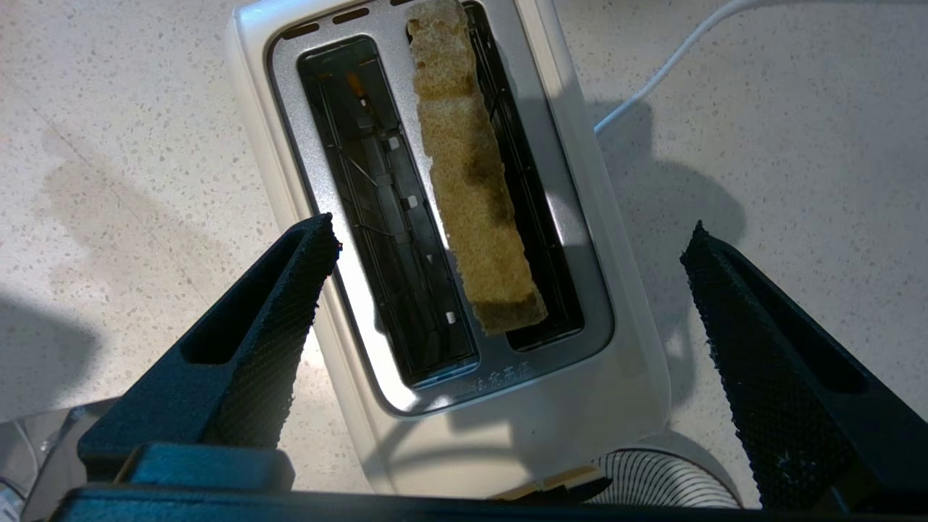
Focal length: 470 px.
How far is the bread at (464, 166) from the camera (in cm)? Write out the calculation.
True size ≈ 2.4 cm
Edges: (430, 176), (500, 157)
Apparent size = √((500 - 430)² + (176 - 157)²) = 73 px
Depth = focal length · true size / apparent size = 470 · 2.4 / 73 = 15.5 cm
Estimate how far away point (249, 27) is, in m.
0.164
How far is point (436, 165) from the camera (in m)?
0.155
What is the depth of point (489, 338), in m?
0.170
